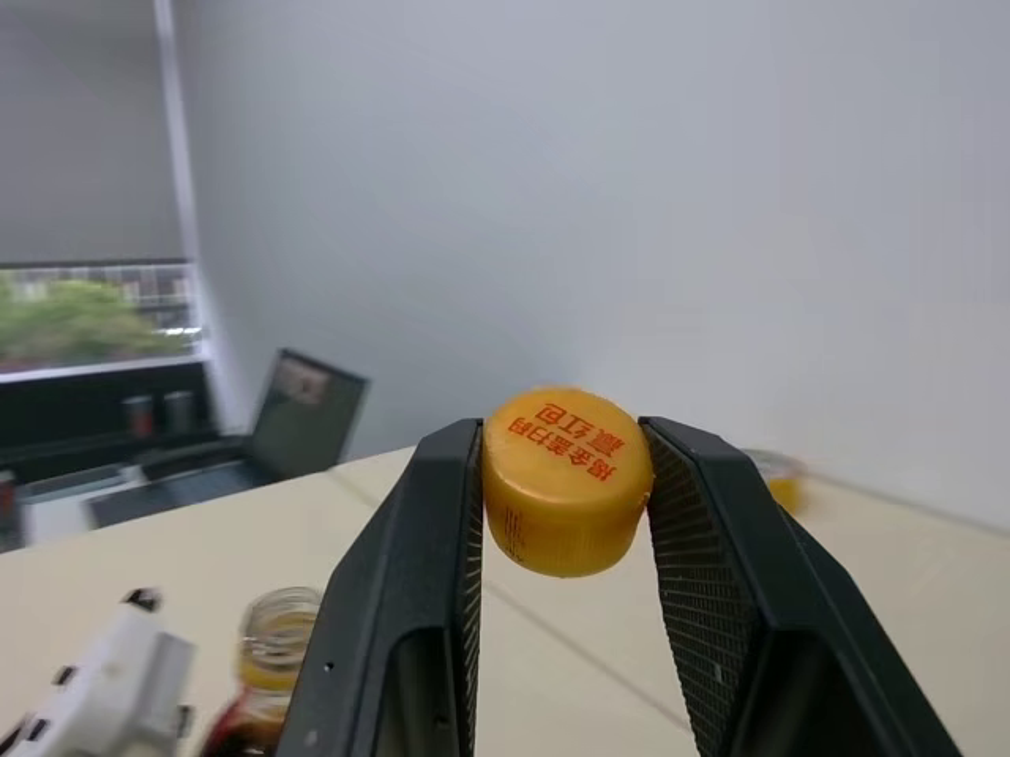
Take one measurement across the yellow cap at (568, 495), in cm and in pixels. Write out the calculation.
True span ≈ 3.0 cm
Endpoints: (568, 388), (568, 576)
Apparent span = 576 - 388 = 188 px
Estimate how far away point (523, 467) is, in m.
0.086
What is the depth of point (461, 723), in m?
0.063
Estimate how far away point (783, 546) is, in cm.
6.6
